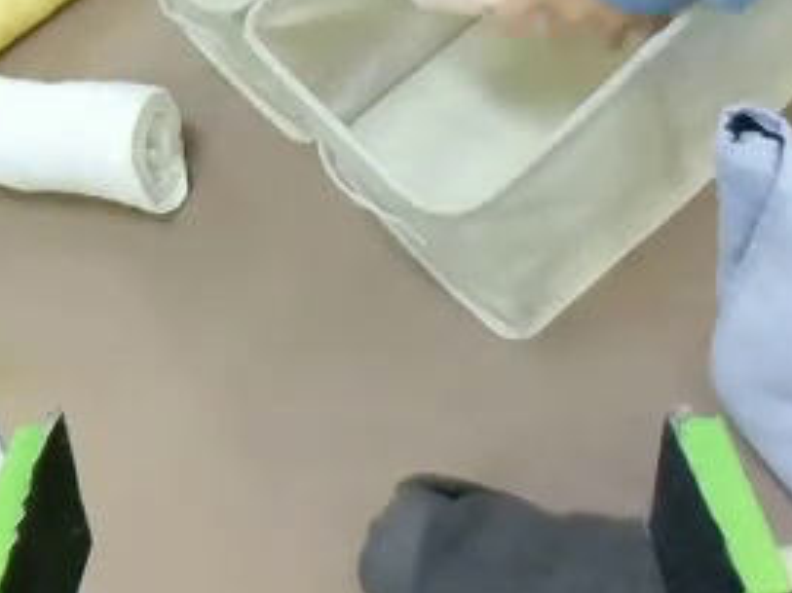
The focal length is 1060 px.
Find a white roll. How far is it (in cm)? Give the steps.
Location: (39, 138)
Opposite edges: (58, 190), (70, 82)
Size in the image = √((70 - 58)² + (190 - 82)²) = 109 px
Physical size ≈ 7.9 cm
Depth = focal length × physical size / size in the image = 1060 × 7.9 / 109 = 76.8 cm
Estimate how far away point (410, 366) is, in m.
0.624
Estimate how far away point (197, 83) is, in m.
0.820
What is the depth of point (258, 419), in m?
0.641
